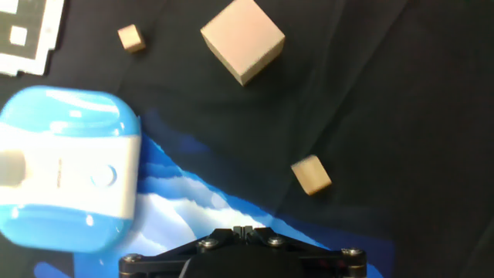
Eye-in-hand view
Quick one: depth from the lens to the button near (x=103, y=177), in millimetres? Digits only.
364
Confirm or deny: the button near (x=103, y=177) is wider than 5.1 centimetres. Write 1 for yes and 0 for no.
0
